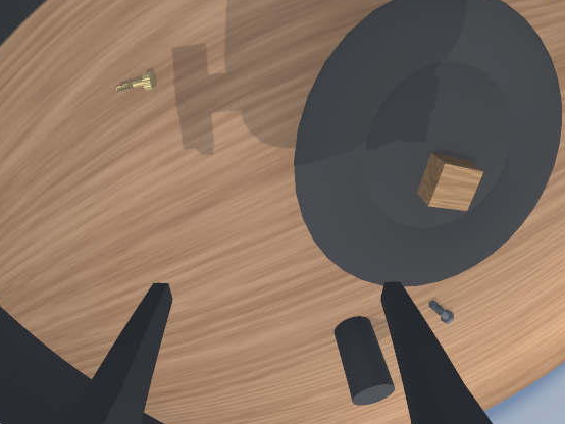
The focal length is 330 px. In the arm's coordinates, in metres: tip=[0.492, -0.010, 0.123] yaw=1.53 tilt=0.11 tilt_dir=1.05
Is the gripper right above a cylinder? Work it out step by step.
Cylinder: at (363, 361)
Going straight down, the gripper lands at: (258, 169)
Gap right in the picture ≈ 0.075 m
Gap up in the picture ≈ -0.145 m
Picture right, in the arm's axes = (cos(yaw), sin(yaw)) = (cos(1.53), sin(1.53)) = (0.041, 0.999)
Picture up, in the arm's axes = (-sin(yaw), cos(yaw)) = (-0.999, 0.041)
Move = gap right × picture right + gap up × picture up = 0.075 × (0.041, 0.999) + (-0.145) × (-0.999, 0.041) = (0.148, 0.069) m
New position = tip + move = (0.492, -0.010) + (0.148, 0.069) = (0.640, 0.059) m
Distance to move = √(0.148² + 0.069²) = 0.163 m
Lined up (within 0.02 m)? 0.163 ≥ 0.02, so no
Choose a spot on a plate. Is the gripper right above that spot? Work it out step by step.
Plate: at (416, 108)
Going straight down, the gripper lands at: (258, 169)
Gap right in the picture ≈ 0.094 m
Gap up in the picture ≈ 0.038 m
Picture right, in the arm's axes = (cos(yaw), sin(yaw)) = (cos(1.53), sin(1.53)) = (0.041, 0.999)
Picture up, in the arm's axes = (-sin(yaw), cos(yaw)) = (-0.999, 0.041)
Move = gap right × picture right + gap up × picture up = 0.094 × (0.041, 0.999) + 0.038 × (-0.999, 0.041) = (-0.034, 0.095) m
New position = tip + move = (0.492, -0.010) + (-0.034, 0.095) = (0.458, 0.085) m
Distance to move = √((-0.034)² + 0.095²) = 0.101 m
Lined up (within 0.02 m)? 0.101 ≥ 0.02, so no
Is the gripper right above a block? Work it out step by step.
Block: at (449, 182)
Going straight down, the gripper lands at: (258, 169)
Gap right in the picture ≈ 0.116 m
Gap up in the picture ≈ -0.003 m
Picture right, in the arm's axes = (cos(yaw), sin(yaw)) = (cos(1.53), sin(1.53)) = (0.041, 0.999)
Picture up, in the arm's axes = (-sin(yaw), cos(yaw)) = (-0.999, 0.041)
Move = gap right × picture right + gap up × picture up = 0.116 × (0.041, 0.999) + (-0.003) × (-0.999, 0.041) = (0.008, 0.116) m
New position = tip + move = (0.492, -0.010) + (0.008, 0.116) = (0.500, 0.106) m
Distance to move = √(0.008² + 0.116²) = 0.116 m
Lined up (within 0.02 m)? 0.116 ≥ 0.02, so no
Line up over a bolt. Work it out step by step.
Bolt: at (139, 83)
Going straight down, the gripper lands at: (258, 169)
Gap right in the picture ≈ -0.060 m
Gap up in the picture ≈ 0.058 m
Picture right, in the arm's axes = (cos(yaw), sin(yaw)) = (cos(1.53), sin(1.53)) = (0.041, 0.999)
Picture up, in the arm's axes = (-sin(yaw), cos(yaw)) = (-0.999, 0.041)
Move = gap right × picture right + gap up × picture up = -0.060 × (0.041, 0.999) + 0.058 × (-0.999, 0.041) = (-0.060, -0.058) m
New position = tip + move = (0.492, -0.010) + (-0.060, -0.058) = (0.432, -0.068) m
Distance to move = √((-0.060)² + (-0.058)²) = 0.083 m
Lined up before moving (within 0.02 m)? 0.083 ≥ 0.02, so no
